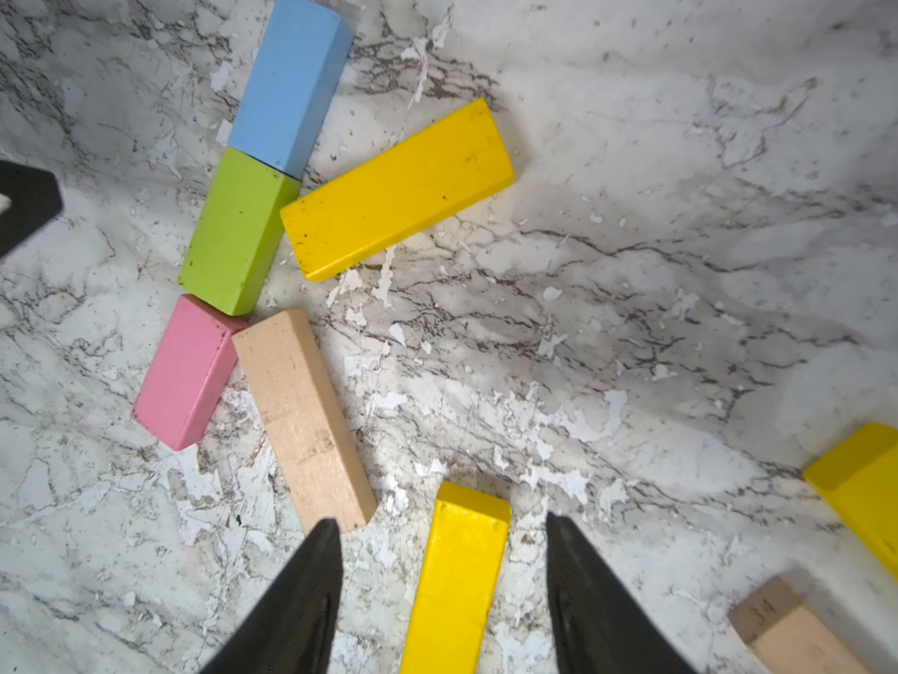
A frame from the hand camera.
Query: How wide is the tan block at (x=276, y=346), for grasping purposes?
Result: 32 mm
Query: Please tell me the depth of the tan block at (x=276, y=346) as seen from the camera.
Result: 169 mm
